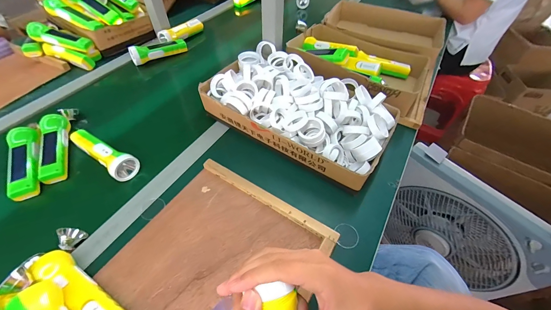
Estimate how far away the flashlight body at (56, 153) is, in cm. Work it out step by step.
Edge pixels: (54, 113), (53, 183)
Physical span: about 15.2 cm
Apparent span = sqrt((54 - 53)^2 + (183 - 113)^2) = 70 px
Focal length: about 250 px
Distance from the camera = focal length * physical span / apparent span = 250 * 15.2 / 70 = 54.3 cm
